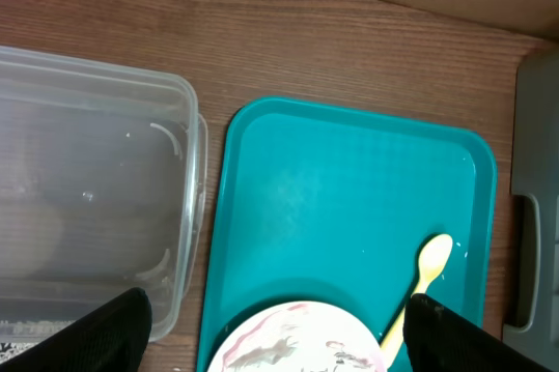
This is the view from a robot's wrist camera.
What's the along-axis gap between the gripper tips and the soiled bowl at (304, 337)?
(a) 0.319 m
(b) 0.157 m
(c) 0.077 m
b
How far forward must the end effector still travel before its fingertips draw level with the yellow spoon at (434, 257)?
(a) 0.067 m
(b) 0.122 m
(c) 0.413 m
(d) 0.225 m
d
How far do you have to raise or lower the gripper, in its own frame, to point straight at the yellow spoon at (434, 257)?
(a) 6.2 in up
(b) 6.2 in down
b
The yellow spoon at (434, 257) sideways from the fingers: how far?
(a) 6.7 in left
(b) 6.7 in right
b
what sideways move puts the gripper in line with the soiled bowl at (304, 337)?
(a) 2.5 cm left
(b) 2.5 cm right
b
